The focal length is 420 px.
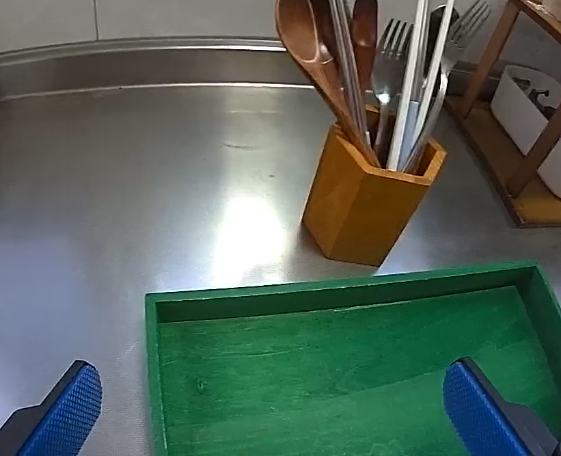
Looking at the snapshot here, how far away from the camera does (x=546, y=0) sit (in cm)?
38.0

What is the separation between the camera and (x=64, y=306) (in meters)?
0.27

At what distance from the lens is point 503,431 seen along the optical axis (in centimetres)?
7.4

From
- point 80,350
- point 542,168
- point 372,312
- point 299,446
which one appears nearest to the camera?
point 299,446

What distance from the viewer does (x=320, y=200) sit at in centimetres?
32.3

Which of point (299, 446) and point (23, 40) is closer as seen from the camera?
point (299, 446)

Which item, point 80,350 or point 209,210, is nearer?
point 80,350

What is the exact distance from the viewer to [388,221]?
0.983ft

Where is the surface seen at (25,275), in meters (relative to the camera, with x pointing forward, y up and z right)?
(0.281, -0.035, -0.197)

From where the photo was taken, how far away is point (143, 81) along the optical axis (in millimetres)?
443

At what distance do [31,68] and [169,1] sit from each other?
17.3 cm

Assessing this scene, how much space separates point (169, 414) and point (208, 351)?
5.0 cm

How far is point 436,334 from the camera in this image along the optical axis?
11.71 inches

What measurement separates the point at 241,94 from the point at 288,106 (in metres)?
0.06

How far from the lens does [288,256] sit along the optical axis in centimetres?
33.5

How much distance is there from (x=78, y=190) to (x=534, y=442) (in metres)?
0.37

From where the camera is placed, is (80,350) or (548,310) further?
(548,310)

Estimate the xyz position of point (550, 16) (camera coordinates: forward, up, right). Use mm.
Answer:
(372, 251, 315)

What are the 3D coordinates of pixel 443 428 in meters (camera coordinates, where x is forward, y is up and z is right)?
(0.252, -0.138, 0.114)

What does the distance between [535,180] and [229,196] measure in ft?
1.24

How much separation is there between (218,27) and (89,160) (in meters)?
0.20

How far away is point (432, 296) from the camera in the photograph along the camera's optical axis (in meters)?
0.32

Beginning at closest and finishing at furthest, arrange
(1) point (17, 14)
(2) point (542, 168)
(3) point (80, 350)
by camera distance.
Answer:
(3) point (80, 350) < (1) point (17, 14) < (2) point (542, 168)
